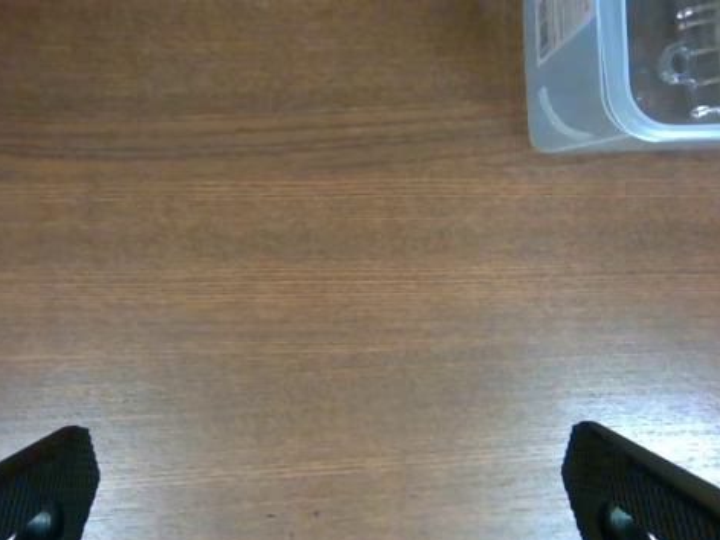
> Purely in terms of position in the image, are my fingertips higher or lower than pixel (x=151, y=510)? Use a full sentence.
The fingertips are higher in the image.
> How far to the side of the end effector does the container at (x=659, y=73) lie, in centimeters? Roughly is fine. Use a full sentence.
The lateral shift required before the jaws line up with the container at (x=659, y=73) is 18 cm right.
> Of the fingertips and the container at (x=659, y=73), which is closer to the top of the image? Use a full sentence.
The container at (x=659, y=73) is closer to the top edge than the fingertips.
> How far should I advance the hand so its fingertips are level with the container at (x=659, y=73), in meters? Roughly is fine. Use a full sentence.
The forward distance from the fingertips along the tool axis to the container at (x=659, y=73) is 0.22 m.
